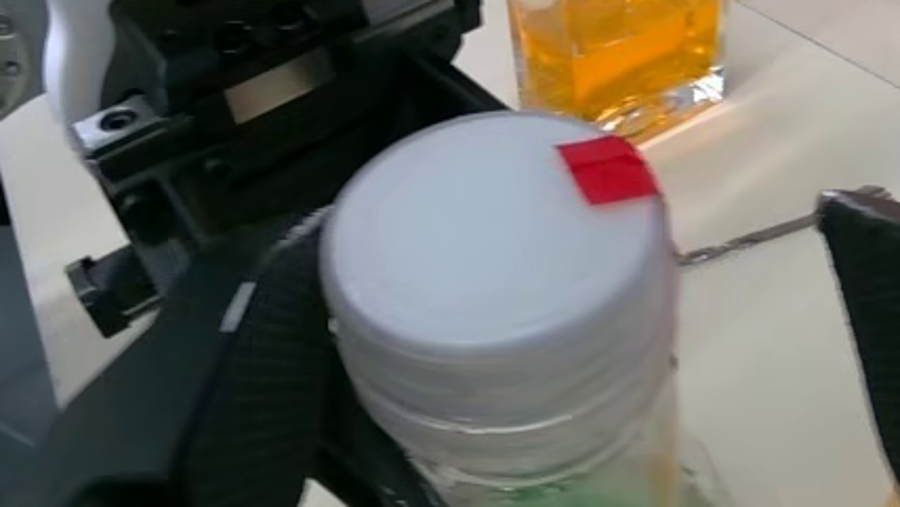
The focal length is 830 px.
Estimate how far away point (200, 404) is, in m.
0.062
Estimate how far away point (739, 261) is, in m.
0.330
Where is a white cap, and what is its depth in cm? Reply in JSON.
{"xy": [501, 303], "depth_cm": 7.5}
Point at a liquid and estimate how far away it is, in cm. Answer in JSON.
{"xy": [619, 55], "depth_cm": 36.7}
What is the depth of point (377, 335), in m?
0.076
